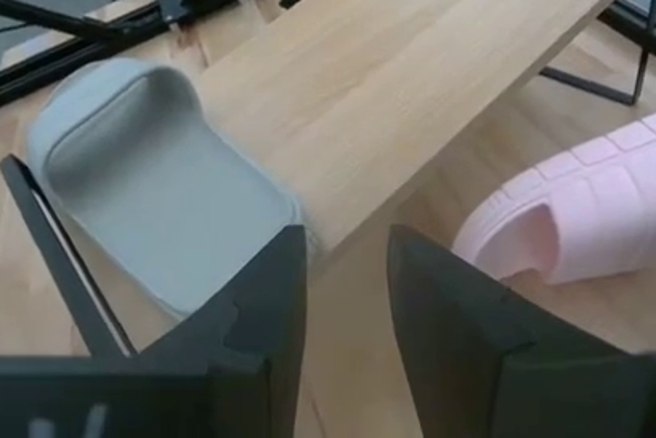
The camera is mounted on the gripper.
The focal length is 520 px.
Which side of the pink slide seen at [645, 188] is the grey slide seen at [177, 206] not on, right or left? right
Sliding the pink slide seen at [645, 188] away from the grey slide seen at [177, 206]? Push it right or left, as the camera sees it? right
